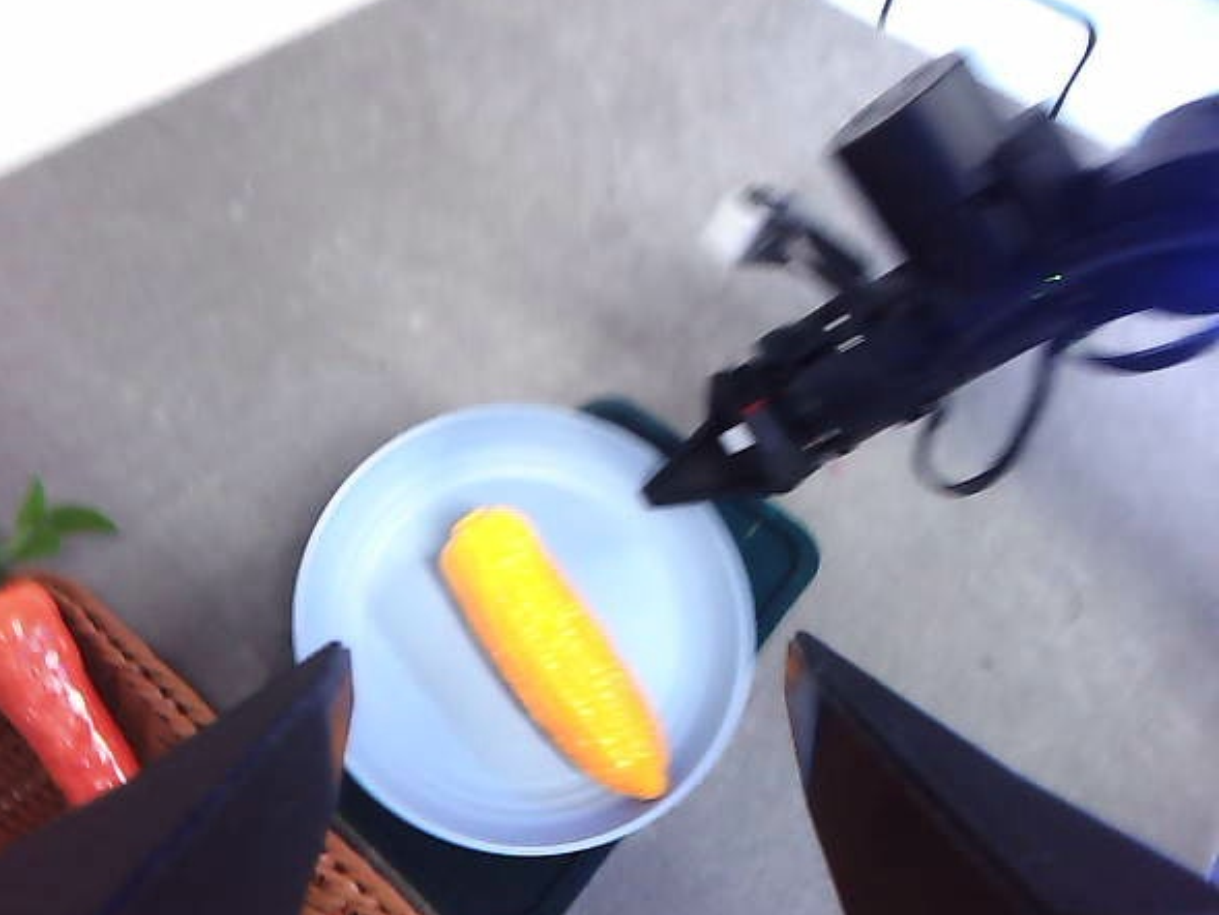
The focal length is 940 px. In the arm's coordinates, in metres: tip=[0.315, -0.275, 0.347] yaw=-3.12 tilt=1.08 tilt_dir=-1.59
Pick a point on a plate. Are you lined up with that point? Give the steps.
Plate: pixel (394, 624)
Spot straight below the gripper: below the picture
Offset right in the picture ≈ -0.068 m
Offset up in the picture ≈ 0.176 m
Picture right, in the arm's axes = (cos(yaw), sin(yaw)) = (cos(-3.12), sin(-3.12)) = (-1.000, -0.022)
Picture up, in the arm's axes = (-sin(yaw), cos(yaw)) = (0.022, -1.000)
Move = offset right · picture right + offset up · picture up = -0.068 · (-1.000, -0.022) + 0.176 · (0.022, -1.000) = (0.072, -0.175) m
Target = tip + move = (0.315, -0.275) + (0.072, -0.175) = (0.387, -0.450) m
Distance to move = √(0.072² + (-0.175)²) = 0.189 m
Lined up (within 0.02 m)? 0.189 ≥ 0.02, so no
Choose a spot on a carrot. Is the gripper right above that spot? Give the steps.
Carrot: pixel (42, 686)
Spot straight below the gripper: below the picture
Offset right in the picture ≈ -0.190 m
Offset up in the picture ≈ 0.109 m
Picture right, in the arm's axes = (cos(yaw), sin(yaw)) = (cos(-3.12), sin(-3.12)) = (-1.000, -0.022)
Picture up, in the arm's axes = (-sin(yaw), cos(yaw)) = (0.022, -1.000)
Move = offset right · picture right + offset up · picture up = -0.190 · (-1.000, -0.022) + 0.109 · (0.022, -1.000) = (0.192, -0.105) m
Target = tip + move = (0.315, -0.275) + (0.192, -0.105) = (0.507, -0.380) m
Distance to move = √(0.192² + (-0.105)²) = 0.219 m
Lined up (within 0.02 m)? 0.219 ≥ 0.02, so no
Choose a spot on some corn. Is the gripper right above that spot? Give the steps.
Corn: pixel (551, 651)
Spot straight below the gripper: below the picture
Offset right in the picture ≈ 0.007 m
Offset up in the picture ≈ 0.144 m
Picture right, in the arm's axes = (cos(yaw), sin(yaw)) = (cos(-3.12), sin(-3.12)) = (-1.000, -0.022)
Picture up, in the arm's axes = (-sin(yaw), cos(yaw)) = (0.022, -1.000)
Move = offset right · picture right + offset up · picture up = 0.007 · (-1.000, -0.022) + 0.144 · (0.022, -1.000) = (-0.004, -0.144) m
Target = tip + move = (0.315, -0.275) + (-0.004, -0.144) = (0.311, -0.419) m
Distance to move = √((-0.004)² + (-0.144)²) = 0.144 m
Lined up (within 0.02 m)? 0.144 ≥ 0.02, so no
